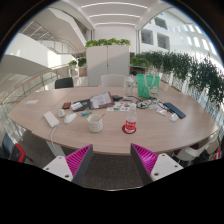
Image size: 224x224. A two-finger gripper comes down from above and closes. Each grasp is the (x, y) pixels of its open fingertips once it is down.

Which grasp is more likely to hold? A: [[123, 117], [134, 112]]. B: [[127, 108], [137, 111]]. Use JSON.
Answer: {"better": "B", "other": "finger_hits_object"}

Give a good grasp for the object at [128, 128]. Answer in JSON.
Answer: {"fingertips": [[127, 112], [138, 109]]}

